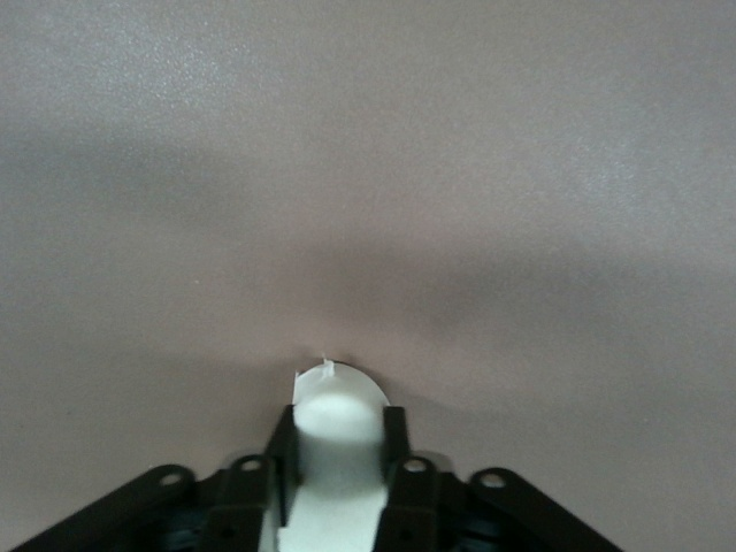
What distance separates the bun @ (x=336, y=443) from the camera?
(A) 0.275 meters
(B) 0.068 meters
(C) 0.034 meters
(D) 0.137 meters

D

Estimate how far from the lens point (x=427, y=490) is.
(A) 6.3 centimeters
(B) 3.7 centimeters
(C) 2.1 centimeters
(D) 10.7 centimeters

D

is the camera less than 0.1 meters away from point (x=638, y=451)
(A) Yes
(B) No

B

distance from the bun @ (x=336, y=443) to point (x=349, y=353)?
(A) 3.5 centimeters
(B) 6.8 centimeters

A

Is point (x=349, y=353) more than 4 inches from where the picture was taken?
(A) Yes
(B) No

A

